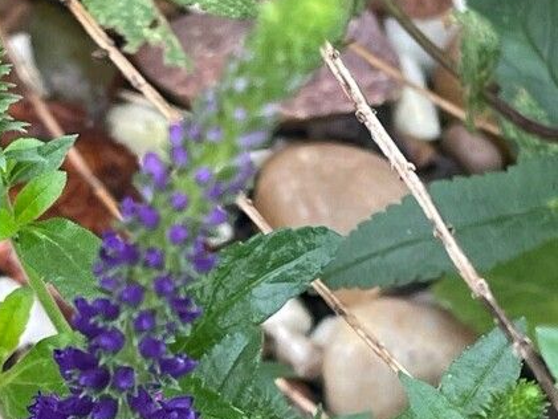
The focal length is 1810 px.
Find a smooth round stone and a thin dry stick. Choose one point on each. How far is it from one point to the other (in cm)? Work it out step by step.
Smooth round stone: pixel (233, 33), depth: about 51.3 cm
Thin dry stick: pixel (45, 110), depth: about 49.3 cm
Offset across the image: about 5.8 cm
Depth offset = 51.3 - 49.3 = 2.0 cm
Straight-line distance = sqrt(offset across the image^2 + depth offset^2) = sqrt(5.8^2 + 2.0^2) = 6.1 cm
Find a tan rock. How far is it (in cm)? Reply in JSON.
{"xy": [402, 340], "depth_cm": 46.7}
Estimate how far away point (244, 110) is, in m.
0.267
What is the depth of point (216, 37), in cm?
51.3
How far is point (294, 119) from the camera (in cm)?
51.0
